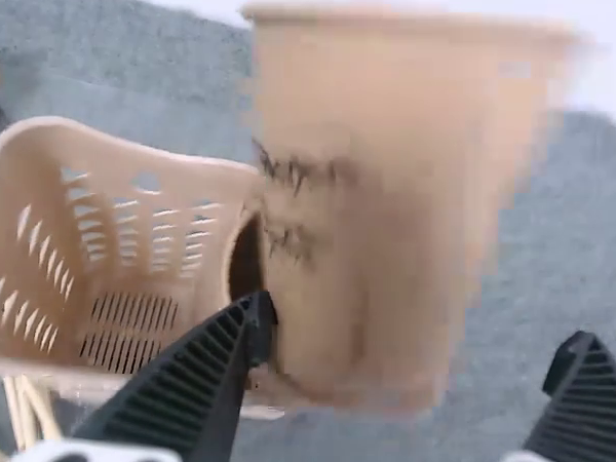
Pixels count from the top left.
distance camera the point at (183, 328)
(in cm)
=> 28 cm
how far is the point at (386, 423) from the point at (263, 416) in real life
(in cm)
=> 8 cm
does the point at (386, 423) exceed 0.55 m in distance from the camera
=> no
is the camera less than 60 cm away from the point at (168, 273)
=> yes
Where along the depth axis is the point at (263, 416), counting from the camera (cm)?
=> 27 cm
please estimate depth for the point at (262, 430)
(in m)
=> 0.27 m
